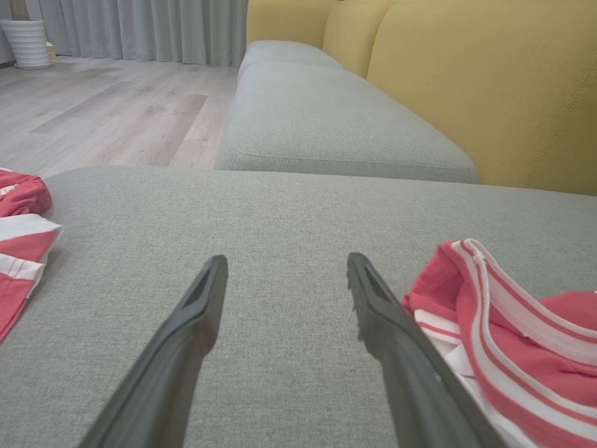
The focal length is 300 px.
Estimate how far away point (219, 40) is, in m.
3.208
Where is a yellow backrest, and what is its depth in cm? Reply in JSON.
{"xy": [541, 78], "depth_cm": 55.2}
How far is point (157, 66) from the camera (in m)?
3.012
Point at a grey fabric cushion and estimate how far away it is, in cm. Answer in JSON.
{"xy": [289, 392], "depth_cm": 18.0}
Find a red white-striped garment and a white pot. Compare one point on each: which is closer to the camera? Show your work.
Red white-striped garment: at (566, 361), depth ≈ 17.8 cm
White pot: at (24, 32), depth ≈ 237.9 cm
Compare the depths: 17.8 < 237.9
Closer: red white-striped garment
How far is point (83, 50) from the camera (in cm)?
315.1
